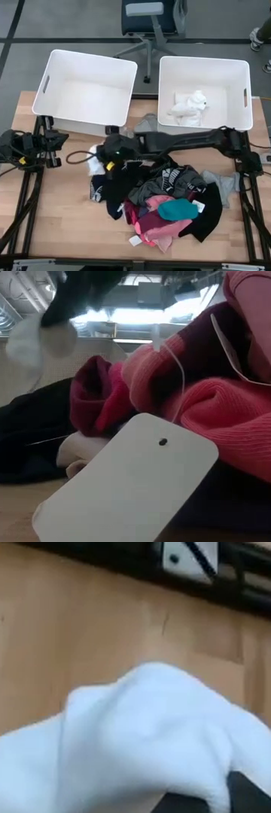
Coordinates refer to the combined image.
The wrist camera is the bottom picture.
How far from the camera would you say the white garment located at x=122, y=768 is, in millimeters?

~102 millimeters

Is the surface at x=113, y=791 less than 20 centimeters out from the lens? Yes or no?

Yes

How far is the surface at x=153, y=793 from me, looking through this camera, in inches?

~3.8 inches

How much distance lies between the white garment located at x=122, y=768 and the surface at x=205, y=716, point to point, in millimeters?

~24 millimeters

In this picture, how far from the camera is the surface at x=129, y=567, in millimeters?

~388 millimeters

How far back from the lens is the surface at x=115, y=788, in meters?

~0.103 meters

